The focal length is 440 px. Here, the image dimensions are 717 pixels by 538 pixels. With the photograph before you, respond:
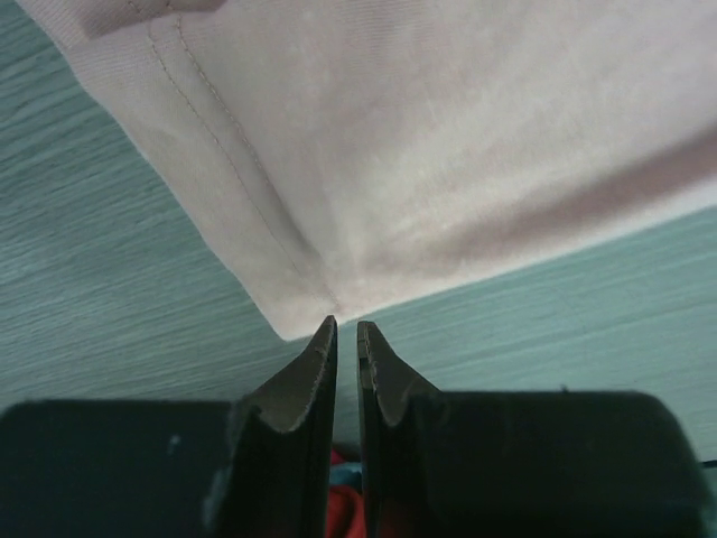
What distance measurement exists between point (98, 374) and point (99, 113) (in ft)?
0.47

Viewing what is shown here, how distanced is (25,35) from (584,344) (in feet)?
0.77

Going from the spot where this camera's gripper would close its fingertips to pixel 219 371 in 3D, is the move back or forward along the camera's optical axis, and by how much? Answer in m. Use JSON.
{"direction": "forward", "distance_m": 0.063}

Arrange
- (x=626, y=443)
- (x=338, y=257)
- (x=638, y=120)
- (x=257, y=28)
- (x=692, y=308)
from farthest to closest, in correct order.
1. (x=692, y=308)
2. (x=338, y=257)
3. (x=638, y=120)
4. (x=257, y=28)
5. (x=626, y=443)

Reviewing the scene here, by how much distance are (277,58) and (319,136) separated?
2.2 cm

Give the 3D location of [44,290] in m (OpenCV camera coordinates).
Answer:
(-0.120, 0.007, 0.166)

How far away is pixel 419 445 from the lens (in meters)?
0.04

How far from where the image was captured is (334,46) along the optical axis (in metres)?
0.10

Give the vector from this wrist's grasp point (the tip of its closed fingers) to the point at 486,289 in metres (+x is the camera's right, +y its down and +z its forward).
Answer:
(0.055, -0.011, 0.029)

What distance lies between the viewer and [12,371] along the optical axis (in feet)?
0.67

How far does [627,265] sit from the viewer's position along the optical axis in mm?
171

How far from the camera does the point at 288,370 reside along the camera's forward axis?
0.10m

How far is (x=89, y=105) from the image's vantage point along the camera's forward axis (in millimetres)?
115

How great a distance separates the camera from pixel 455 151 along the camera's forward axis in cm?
12.3

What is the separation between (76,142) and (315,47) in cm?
7.5

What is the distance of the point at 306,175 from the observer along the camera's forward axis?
12.3 centimetres

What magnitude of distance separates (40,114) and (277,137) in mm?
65

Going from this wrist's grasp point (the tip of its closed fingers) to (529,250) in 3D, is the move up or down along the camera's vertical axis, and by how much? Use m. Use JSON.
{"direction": "up", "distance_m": 0.025}

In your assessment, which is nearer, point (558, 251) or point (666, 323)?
point (558, 251)

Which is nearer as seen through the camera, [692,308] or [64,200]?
[64,200]

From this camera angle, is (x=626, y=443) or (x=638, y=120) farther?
(x=638, y=120)

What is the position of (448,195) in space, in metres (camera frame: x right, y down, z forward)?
(0.027, -0.023, 0.136)

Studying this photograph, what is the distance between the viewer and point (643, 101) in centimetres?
11.5

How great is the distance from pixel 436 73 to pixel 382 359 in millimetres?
68

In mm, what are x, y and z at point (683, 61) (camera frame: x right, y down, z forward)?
(80, -52, 108)

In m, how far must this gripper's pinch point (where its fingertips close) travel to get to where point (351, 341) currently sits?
0.05

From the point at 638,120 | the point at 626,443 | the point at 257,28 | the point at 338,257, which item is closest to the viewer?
the point at 626,443
